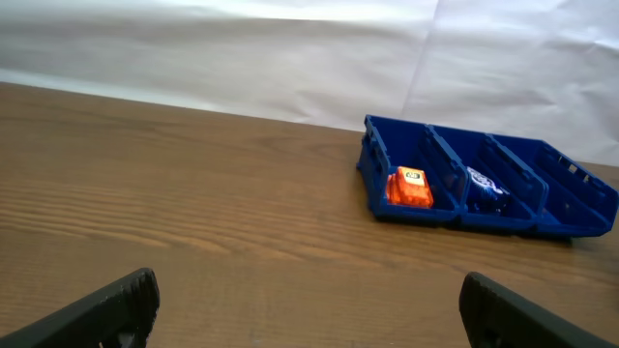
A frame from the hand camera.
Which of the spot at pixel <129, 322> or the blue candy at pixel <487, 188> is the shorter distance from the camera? The spot at pixel <129, 322> is closer.
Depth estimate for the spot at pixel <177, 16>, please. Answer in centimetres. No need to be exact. Estimated at 52 cm.
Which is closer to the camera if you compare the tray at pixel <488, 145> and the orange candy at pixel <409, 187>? The orange candy is nearer.
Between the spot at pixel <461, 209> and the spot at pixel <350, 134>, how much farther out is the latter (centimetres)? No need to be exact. The spot at pixel <350, 134> is farther by 24 cm.
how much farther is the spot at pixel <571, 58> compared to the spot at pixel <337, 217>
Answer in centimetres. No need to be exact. About 15 cm.
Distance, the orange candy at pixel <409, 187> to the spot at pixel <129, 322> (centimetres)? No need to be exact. That's roughly 35 cm.
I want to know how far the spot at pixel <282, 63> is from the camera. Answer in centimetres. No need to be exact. Around 55 cm.
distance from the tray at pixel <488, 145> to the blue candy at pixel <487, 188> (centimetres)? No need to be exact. Best guess: 10 cm.
